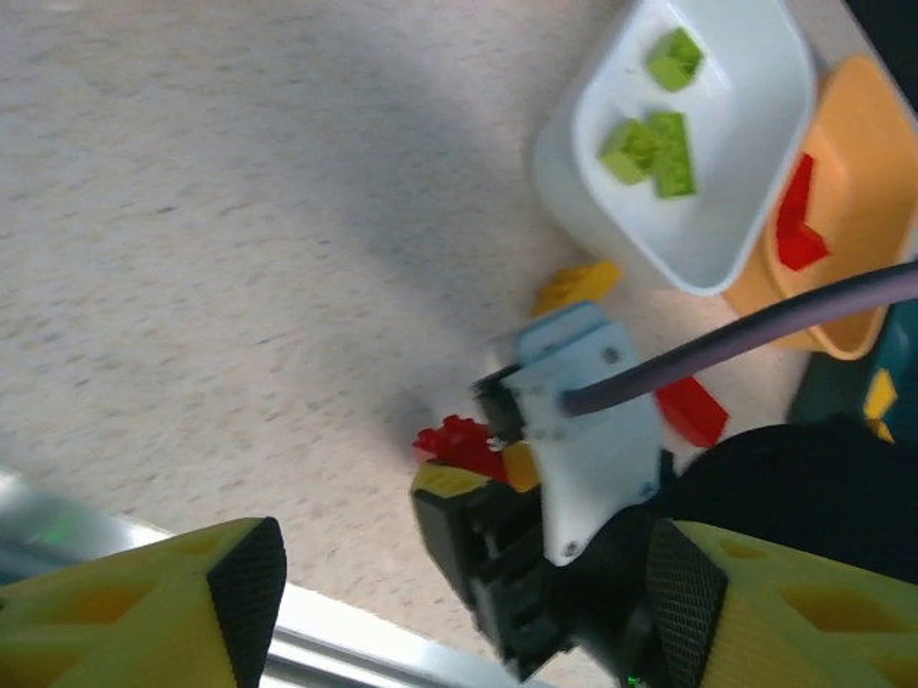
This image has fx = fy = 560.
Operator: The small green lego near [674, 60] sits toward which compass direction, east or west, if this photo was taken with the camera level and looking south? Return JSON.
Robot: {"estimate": "west"}
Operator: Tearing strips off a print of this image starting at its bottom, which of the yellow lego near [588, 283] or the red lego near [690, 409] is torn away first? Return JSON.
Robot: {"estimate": "the red lego"}
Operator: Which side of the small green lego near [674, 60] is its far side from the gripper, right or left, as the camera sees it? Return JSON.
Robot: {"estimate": "right"}
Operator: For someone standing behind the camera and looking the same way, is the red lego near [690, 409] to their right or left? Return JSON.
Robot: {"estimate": "right"}
